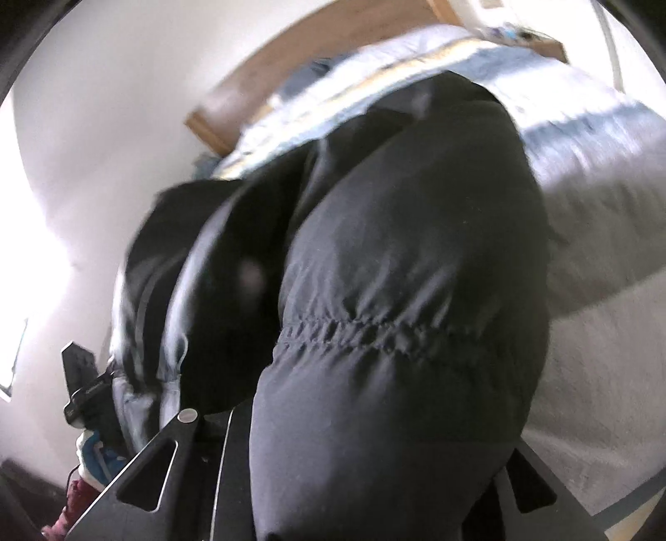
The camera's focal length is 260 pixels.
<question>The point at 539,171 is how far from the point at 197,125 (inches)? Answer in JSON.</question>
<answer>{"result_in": 72.0}</answer>
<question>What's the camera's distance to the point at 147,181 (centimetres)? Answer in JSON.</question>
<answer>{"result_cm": 132.6}</answer>
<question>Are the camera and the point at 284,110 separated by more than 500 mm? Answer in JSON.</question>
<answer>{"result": true}</answer>
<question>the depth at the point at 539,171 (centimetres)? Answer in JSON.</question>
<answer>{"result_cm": 18.9}</answer>
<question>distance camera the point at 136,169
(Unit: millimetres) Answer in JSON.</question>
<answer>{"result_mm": 1242}</answer>
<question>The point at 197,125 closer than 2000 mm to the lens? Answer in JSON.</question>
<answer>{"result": true}</answer>
